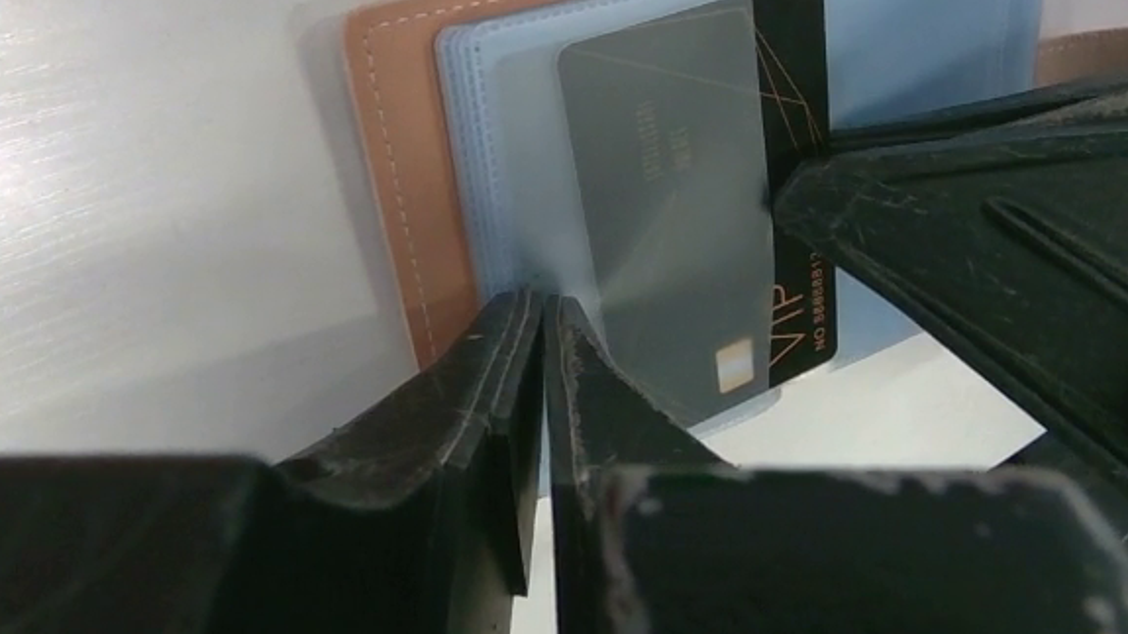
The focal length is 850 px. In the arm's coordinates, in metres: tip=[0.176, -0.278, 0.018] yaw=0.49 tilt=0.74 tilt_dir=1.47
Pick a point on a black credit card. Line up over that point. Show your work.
Black credit card: at (697, 87)
Where the gripper would land: (514, 286)
Offset right in the image ≈ 0.031 m
Offset up in the image ≈ 0.037 m
Image right, in the arm's axes = (cos(yaw), sin(yaw)) = (cos(0.49), sin(0.49)) = (0.882, 0.471)
Image up, in the arm's axes = (-sin(yaw), cos(yaw)) = (-0.471, 0.882)
Move = offset right * image right + offset up * image up = 0.031 * (0.882, 0.471) + 0.037 * (-0.471, 0.882) = (0.010, 0.047) m
Goal = tip + move = (0.176, -0.278) + (0.010, 0.047) = (0.186, -0.231) m
Distance to move = sqrt(0.010^2 + 0.047^2) = 0.048 m
Lined up before moving (within 0.02 m)? 0.048 >= 0.02, so no
